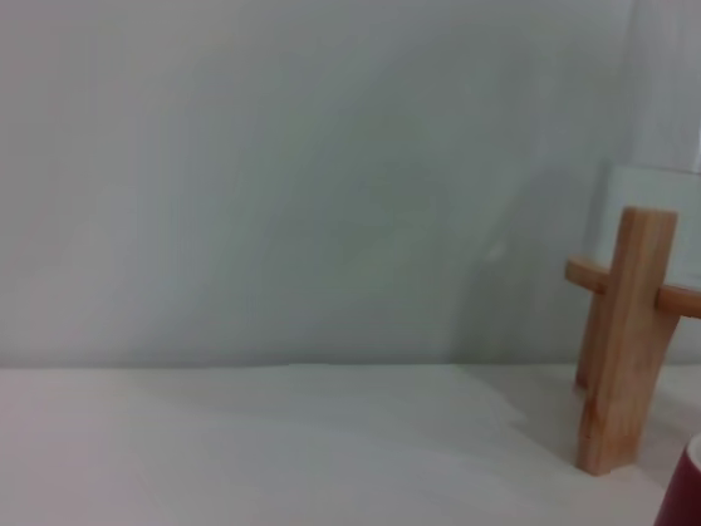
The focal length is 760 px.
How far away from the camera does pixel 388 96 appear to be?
1.664ft

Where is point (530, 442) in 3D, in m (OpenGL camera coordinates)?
(0.103, -0.103, -0.438)

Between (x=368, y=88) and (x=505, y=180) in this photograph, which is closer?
(x=368, y=88)

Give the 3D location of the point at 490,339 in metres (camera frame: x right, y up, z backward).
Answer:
(0.108, -0.059, -0.590)

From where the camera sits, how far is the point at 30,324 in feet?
1.464

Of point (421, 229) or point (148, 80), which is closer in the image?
point (148, 80)

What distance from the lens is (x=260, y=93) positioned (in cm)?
47.1

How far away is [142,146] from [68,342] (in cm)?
12.4

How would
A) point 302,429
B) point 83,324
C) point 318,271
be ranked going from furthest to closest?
1. point 318,271
2. point 83,324
3. point 302,429

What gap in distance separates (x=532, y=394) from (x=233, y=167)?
25.3cm

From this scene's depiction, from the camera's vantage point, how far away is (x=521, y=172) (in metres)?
0.566

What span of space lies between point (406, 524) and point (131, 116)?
27.2cm

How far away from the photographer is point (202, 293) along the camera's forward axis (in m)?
0.484

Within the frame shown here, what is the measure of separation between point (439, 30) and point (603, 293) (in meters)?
0.209

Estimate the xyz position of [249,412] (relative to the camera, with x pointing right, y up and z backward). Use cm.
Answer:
(-5.6, -8.3, -42.4)

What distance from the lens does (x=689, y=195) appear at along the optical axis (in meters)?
0.406

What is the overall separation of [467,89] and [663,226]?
0.188m

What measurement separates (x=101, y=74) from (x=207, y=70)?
2.36 inches

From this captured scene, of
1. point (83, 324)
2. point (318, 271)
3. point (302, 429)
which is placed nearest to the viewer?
point (302, 429)

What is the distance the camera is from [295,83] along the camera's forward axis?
1.572 ft

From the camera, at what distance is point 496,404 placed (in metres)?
0.494

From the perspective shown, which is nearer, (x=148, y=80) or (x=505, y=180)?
(x=148, y=80)

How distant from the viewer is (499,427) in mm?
457
